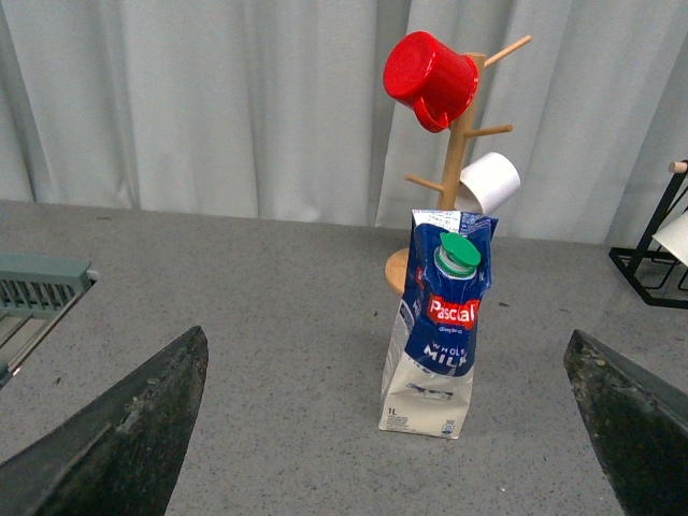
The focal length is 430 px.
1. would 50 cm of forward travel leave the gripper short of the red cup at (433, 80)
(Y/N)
N
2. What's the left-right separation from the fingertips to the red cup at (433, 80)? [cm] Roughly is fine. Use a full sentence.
To be in line with the red cup at (433, 80), the fingertips should slide 7 cm to the right.
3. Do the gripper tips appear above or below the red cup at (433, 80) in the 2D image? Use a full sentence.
In the 2D image, the gripper tips are below the red cup at (433, 80).
